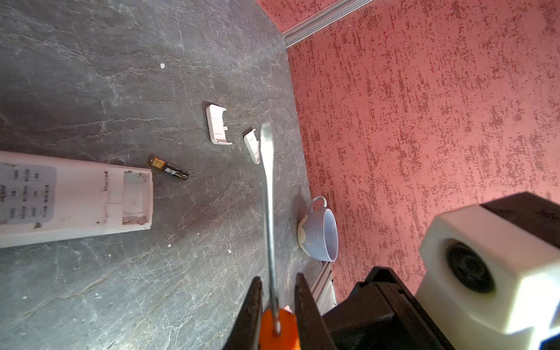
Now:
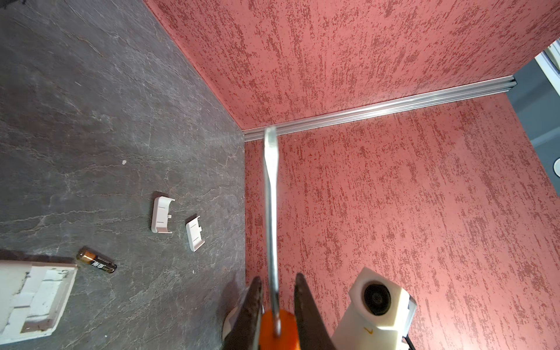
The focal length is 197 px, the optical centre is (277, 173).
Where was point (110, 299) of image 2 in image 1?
[193, 204]
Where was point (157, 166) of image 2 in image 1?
[198, 72]
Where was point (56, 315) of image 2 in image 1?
[148, 212]
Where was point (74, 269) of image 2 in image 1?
[149, 173]
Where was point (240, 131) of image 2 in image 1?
[279, 33]
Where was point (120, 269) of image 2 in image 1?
[192, 177]
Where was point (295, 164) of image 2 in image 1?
[352, 59]
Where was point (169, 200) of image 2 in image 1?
[221, 110]
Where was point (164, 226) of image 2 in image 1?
[222, 138]
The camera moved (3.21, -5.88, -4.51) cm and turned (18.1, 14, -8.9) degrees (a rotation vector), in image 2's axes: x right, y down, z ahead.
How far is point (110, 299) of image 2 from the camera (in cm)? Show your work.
In image 1: (193, 204)
Lens distortion: small, but non-square pixels can throw off triangulation
Depth ≈ 24.1 cm
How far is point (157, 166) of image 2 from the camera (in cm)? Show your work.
In image 1: (198, 72)
Lens distortion: small, but non-square pixels can throw off triangulation
Depth ≈ 33.9 cm
